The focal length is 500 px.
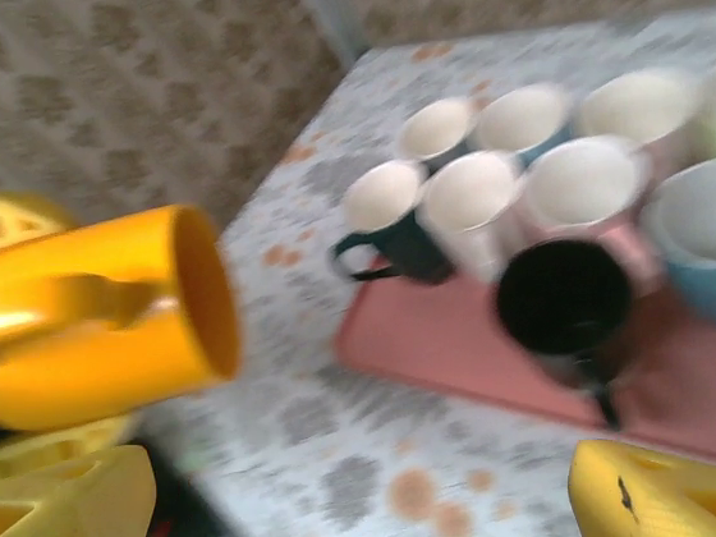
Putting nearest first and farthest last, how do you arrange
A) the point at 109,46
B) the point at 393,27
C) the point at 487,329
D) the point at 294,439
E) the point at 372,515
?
the point at 372,515, the point at 487,329, the point at 294,439, the point at 109,46, the point at 393,27

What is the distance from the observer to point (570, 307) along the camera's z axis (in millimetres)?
378

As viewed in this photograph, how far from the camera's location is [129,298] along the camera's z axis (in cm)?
17.1

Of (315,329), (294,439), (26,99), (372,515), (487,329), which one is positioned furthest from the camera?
(26,99)

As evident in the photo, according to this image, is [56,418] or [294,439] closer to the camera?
[56,418]

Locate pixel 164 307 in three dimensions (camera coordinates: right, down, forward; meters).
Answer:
(-0.069, 0.014, 0.177)

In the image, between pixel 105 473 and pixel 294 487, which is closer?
pixel 105 473

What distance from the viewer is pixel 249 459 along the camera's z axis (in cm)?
50.5

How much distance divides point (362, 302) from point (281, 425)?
15.3 cm

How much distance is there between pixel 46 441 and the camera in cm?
20.4

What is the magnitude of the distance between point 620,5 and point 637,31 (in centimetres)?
8.2

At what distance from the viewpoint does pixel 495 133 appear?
457mm

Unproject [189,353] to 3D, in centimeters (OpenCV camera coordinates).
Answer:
(-6.2, 3.1, 18.3)

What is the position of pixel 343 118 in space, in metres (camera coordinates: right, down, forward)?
(-0.024, -0.242, 0.808)

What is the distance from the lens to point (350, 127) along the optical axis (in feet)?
2.55

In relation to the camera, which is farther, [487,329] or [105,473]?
[487,329]

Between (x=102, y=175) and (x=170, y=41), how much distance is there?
8.87 inches

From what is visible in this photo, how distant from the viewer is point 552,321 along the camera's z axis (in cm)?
38.5

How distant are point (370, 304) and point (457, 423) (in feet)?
0.55

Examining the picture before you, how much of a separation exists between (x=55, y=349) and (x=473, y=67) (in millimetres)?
666

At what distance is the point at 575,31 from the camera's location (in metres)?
0.63

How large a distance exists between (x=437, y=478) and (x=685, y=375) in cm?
19.7

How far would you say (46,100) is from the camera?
654 millimetres
